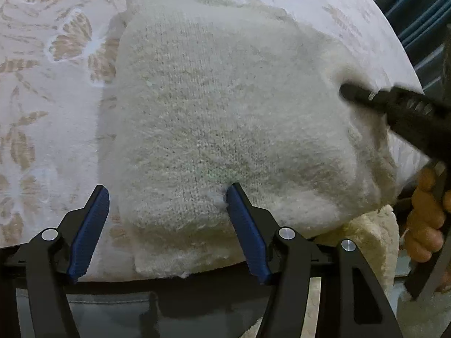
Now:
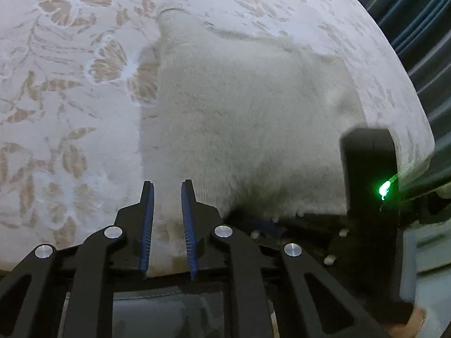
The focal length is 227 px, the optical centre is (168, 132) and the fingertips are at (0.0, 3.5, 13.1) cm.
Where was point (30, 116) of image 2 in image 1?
out of view
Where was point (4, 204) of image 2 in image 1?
out of view
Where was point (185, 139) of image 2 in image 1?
[142, 125]
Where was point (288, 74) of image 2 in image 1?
[279, 44]
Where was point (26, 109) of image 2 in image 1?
out of view
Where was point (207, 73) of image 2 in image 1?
[172, 44]
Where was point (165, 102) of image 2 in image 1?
[123, 80]
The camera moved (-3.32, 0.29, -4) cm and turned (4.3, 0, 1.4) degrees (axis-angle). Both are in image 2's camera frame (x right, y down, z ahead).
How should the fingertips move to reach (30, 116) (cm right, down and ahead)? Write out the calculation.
Same point in image 1: out of view, so can't triangulate
Estimated depth ≈ 21.1 cm
Right of the camera ≈ -14.7 cm
Down from the camera ≈ -1.7 cm
Offset = (right, down, depth) − fingertips = (-14.7, -1.7, 21.1) − (0.0, 3.5, 13.1) = (-14.7, -5.2, 8.0) cm
Between the fingers? no
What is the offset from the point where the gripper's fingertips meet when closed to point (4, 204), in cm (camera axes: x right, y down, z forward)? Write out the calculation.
Same point in image 1: out of view, so can't triangulate
Estimated depth ≈ 17.0 cm
Right of the camera ≈ -15.9 cm
Down from the camera ≈ 7.0 cm
Offset = (right, down, depth) − fingertips = (-15.9, 7.0, 17.0) − (0.0, 3.5, 13.1) = (-15.9, 3.5, 3.9) cm
Between the fingers? no
